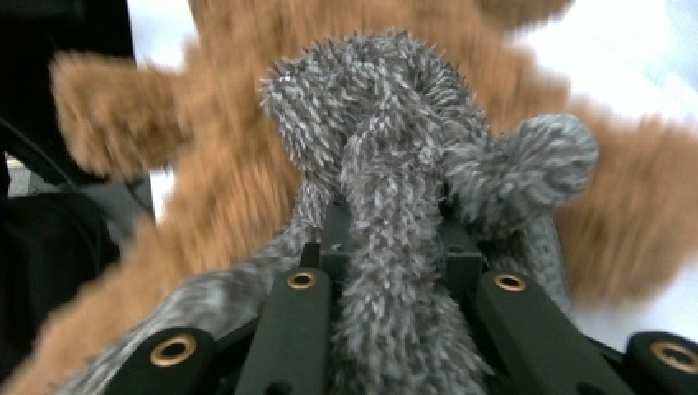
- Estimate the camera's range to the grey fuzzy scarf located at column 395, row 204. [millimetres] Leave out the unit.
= 80
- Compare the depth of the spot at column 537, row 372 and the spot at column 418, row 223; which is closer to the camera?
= spot at column 537, row 372
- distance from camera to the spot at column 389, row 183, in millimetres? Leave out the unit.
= 84
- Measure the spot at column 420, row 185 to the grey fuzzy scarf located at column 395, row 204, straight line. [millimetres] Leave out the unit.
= 9
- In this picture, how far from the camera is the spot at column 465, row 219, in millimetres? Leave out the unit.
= 90
